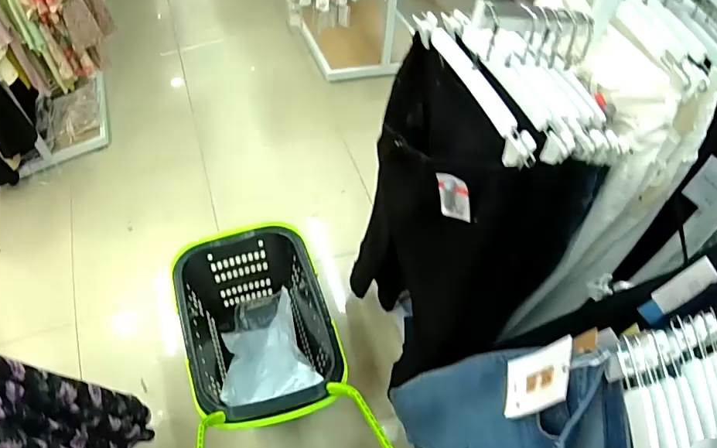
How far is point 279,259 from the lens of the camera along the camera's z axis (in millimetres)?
1420

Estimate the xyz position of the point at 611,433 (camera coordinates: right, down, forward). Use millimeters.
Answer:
(296, 204, 441)

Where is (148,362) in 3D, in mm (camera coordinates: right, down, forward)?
(-757, 488, 1549)

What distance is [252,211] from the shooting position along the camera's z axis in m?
1.968

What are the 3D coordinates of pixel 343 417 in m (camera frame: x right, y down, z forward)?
(-0.037, 0.625, 1.465)

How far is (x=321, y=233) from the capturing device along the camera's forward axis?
2.005 m

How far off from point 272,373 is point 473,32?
104.8 cm

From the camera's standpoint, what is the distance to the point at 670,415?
38.7 centimetres

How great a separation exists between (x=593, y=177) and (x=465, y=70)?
23.2 cm

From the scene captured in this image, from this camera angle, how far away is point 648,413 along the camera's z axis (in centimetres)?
38.3

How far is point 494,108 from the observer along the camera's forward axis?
0.598m

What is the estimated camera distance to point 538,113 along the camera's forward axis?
1.991ft

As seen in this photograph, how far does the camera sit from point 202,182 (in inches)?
77.85

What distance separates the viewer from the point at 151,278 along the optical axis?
1.725 metres
